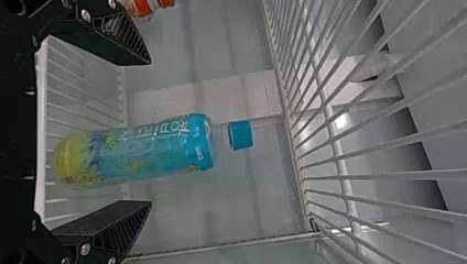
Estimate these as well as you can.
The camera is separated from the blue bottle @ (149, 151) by 24 centimeters.
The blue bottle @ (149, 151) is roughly 5 centimeters across.
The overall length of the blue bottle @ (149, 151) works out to 16 centimeters.
